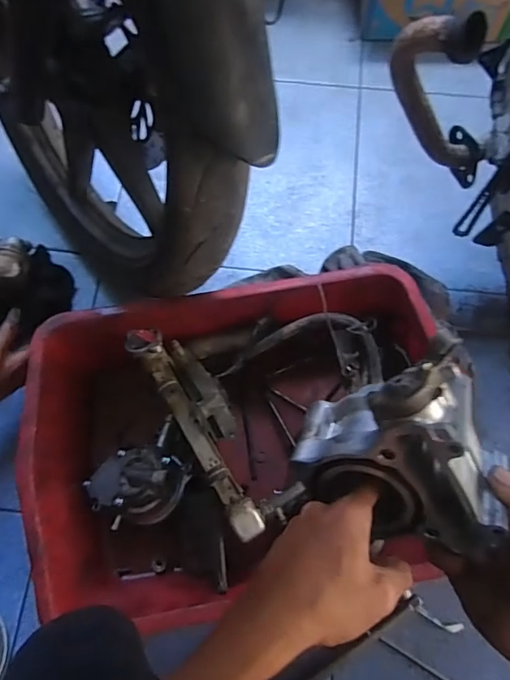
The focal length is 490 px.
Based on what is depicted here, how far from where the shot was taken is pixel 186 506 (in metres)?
0.601

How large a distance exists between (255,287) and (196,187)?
0.728 feet

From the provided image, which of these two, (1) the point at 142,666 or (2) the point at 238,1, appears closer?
(2) the point at 238,1

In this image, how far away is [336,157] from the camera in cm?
87.4

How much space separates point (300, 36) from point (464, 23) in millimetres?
619

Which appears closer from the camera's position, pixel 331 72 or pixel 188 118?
pixel 188 118

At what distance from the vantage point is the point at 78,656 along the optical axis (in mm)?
372

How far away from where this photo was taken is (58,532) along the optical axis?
545 mm

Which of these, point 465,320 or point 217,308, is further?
point 465,320

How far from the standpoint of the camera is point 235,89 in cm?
37.1

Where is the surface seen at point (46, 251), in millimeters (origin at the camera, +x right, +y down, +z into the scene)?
(-334, -143, 780)

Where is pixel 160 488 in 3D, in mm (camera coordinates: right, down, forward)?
(-115, 182, 594)

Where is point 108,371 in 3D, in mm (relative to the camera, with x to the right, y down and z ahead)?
(-204, 44, 678)

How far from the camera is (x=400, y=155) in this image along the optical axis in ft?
2.887

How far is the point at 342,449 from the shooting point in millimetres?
345

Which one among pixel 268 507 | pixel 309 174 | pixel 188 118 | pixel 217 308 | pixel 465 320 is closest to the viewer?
pixel 188 118

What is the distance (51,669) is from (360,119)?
0.919 m

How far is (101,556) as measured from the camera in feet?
2.042

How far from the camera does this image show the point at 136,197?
0.596 metres

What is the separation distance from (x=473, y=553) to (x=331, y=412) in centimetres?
14.1

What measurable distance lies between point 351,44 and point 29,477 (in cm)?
95.8

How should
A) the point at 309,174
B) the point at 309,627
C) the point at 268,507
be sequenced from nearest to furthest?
1. the point at 309,627
2. the point at 268,507
3. the point at 309,174

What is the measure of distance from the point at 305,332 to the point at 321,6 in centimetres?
72.1
